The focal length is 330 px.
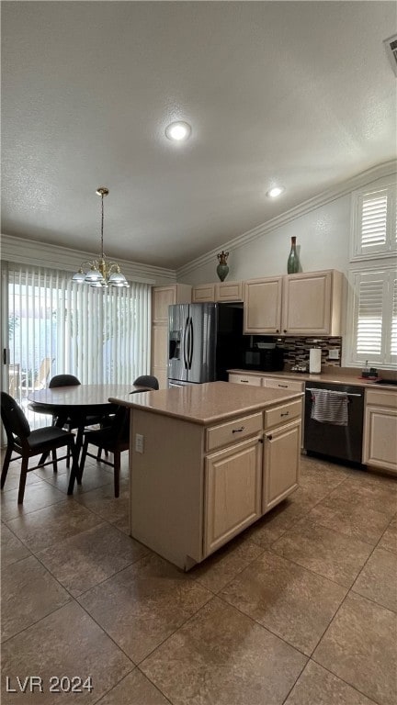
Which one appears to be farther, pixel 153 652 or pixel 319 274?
pixel 319 274

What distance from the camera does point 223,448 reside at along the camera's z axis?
188cm

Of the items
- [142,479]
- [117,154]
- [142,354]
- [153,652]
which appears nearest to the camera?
[153,652]

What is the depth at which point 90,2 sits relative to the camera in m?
1.72

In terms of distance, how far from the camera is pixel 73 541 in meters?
2.15

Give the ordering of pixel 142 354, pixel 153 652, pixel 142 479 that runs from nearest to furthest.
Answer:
pixel 153 652 < pixel 142 479 < pixel 142 354

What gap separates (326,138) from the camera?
3.05 m

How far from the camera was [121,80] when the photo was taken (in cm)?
213

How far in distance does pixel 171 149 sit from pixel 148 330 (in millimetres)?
2940

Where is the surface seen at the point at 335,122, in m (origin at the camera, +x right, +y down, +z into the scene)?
(1.18, -1.98, 2.86)

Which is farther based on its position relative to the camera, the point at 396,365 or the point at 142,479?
the point at 396,365

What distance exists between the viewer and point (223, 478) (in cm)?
188

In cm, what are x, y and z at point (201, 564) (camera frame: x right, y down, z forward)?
(2, 125, 196)

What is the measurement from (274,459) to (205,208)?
293 cm

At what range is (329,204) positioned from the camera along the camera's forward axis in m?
4.07

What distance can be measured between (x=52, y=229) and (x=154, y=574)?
350cm

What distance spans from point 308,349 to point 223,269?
5.50ft

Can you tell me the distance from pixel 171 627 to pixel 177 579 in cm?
31

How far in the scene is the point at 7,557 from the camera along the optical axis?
1.97m

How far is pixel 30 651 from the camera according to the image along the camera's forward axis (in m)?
1.38

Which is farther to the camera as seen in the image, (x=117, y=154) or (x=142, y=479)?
(x=117, y=154)

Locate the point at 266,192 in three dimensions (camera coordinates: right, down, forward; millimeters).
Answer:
(781, -1830, 3799)

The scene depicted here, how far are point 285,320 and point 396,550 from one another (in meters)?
2.59
